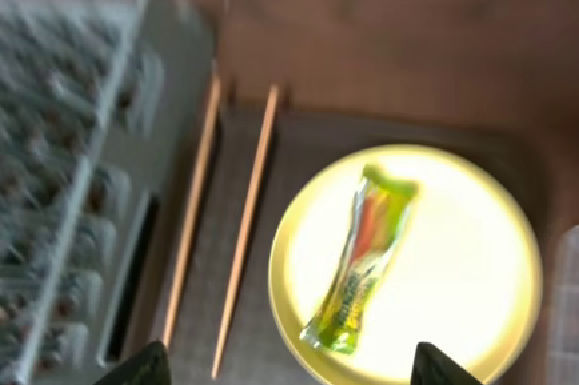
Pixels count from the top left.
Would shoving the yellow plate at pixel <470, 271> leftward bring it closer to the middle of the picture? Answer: yes
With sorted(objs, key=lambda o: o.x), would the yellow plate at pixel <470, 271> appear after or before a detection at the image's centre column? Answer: after
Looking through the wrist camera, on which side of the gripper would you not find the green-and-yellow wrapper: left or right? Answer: left
